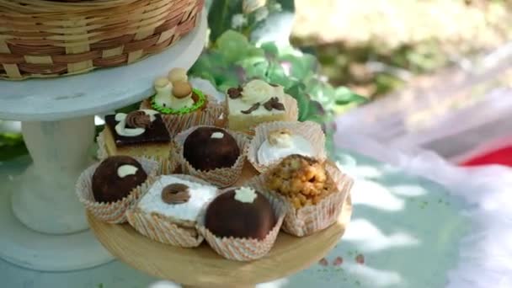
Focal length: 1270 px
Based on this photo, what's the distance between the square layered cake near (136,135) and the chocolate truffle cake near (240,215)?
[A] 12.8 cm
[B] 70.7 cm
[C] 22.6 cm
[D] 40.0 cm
A
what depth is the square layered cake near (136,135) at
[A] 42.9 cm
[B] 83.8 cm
B
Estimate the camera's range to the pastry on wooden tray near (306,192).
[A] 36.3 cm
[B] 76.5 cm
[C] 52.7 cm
B
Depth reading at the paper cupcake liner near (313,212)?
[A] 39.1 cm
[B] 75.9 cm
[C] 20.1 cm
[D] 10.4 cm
B
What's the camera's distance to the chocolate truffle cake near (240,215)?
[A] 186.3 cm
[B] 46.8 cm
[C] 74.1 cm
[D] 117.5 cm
C
